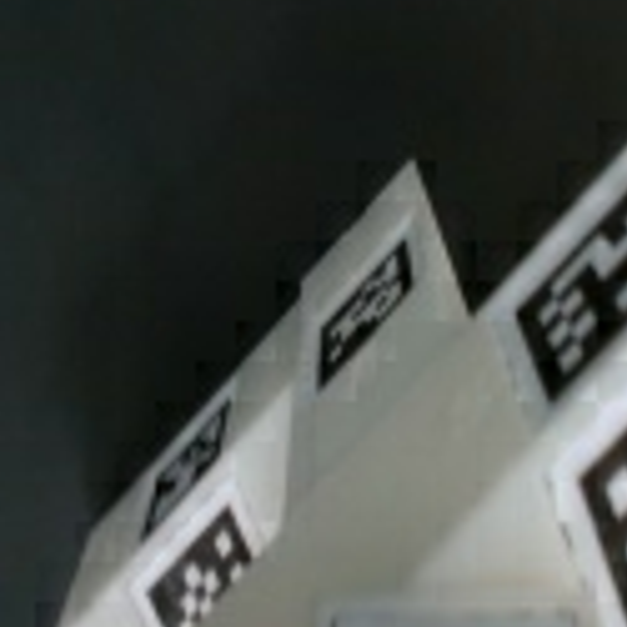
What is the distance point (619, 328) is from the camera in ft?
0.29

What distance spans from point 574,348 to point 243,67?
0.336ft

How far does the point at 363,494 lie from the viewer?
0.353 ft

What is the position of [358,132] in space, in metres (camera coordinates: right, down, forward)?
(0.010, -0.023, 0.181)

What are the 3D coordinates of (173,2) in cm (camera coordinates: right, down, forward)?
(-3.0, -3.7, 17.7)

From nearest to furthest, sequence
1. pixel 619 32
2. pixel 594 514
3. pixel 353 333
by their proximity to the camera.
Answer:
pixel 594 514 → pixel 353 333 → pixel 619 32

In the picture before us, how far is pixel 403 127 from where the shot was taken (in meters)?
0.18

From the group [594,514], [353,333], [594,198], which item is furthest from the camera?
[353,333]

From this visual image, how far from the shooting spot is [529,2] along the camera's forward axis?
0.17 m

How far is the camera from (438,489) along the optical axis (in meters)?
0.10

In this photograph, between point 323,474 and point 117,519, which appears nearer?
point 323,474

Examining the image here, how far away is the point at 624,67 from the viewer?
0.18m

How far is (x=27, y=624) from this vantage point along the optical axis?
8.01 inches

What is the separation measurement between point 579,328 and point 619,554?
1.6 cm

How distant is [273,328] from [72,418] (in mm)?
49

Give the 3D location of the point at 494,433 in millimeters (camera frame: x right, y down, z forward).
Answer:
(22, 8, 95)

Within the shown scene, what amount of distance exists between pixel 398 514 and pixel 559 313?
0.03m

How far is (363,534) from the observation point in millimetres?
103

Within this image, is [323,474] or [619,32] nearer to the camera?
[323,474]

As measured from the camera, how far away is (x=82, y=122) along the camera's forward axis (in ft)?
0.60

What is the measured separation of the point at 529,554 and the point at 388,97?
0.10m

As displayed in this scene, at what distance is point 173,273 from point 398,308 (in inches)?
2.57

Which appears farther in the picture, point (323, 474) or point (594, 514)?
point (323, 474)
